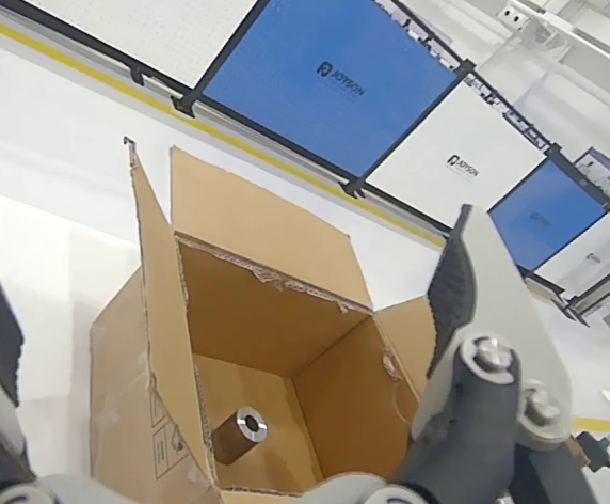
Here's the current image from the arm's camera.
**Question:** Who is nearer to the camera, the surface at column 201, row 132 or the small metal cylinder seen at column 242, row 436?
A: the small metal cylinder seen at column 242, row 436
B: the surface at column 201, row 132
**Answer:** A

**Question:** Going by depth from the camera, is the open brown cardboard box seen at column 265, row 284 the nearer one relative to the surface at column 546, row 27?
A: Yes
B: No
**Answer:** A

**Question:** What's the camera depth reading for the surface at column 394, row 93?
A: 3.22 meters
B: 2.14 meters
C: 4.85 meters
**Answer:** A

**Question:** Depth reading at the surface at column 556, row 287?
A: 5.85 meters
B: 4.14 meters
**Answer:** A

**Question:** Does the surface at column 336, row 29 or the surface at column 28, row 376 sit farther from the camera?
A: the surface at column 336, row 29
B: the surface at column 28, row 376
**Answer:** A

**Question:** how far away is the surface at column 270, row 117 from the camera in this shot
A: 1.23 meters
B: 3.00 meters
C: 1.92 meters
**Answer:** B

